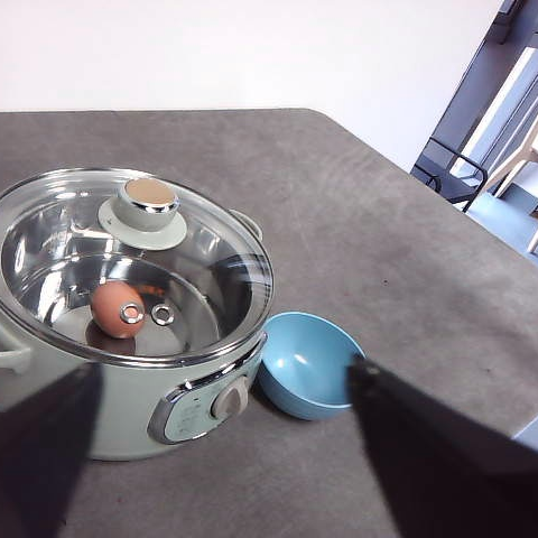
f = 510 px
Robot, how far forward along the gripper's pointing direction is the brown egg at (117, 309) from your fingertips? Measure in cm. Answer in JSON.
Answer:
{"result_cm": 29.8}
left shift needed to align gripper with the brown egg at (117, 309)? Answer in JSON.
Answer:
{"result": true}
